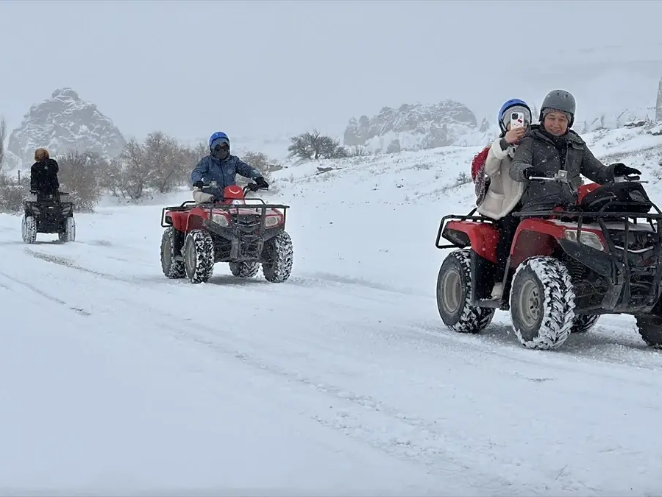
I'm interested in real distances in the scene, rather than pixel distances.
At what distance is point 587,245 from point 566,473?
102 inches

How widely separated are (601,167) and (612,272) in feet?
4.23

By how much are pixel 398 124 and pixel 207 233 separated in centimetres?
6182

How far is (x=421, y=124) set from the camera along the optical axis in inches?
2697

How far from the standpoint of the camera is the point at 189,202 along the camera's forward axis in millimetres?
11247

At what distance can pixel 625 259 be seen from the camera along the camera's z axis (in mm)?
5425

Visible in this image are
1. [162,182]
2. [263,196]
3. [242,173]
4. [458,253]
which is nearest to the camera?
[458,253]

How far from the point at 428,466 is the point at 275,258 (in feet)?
23.6

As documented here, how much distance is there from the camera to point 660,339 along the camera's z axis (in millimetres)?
5859

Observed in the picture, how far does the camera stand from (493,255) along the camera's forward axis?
659 cm

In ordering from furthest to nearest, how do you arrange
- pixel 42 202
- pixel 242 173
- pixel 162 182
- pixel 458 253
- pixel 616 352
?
1. pixel 162 182
2. pixel 42 202
3. pixel 242 173
4. pixel 458 253
5. pixel 616 352

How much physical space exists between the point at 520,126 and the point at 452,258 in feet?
4.15

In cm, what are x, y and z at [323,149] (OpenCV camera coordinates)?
(-48, -614, 5378)

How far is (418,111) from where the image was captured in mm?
67573

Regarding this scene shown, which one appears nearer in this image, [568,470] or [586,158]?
[568,470]

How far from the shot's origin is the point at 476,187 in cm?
689

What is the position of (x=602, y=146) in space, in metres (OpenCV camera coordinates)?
(9.42, -3.52, 30.24)

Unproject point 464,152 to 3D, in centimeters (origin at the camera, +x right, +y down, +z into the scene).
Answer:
(616, -445, 4019)

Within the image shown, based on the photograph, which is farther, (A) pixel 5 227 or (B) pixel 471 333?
(A) pixel 5 227

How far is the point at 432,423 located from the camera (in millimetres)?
3829

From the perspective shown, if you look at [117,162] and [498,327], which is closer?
[498,327]

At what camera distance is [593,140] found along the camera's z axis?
108ft

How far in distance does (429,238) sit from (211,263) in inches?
252
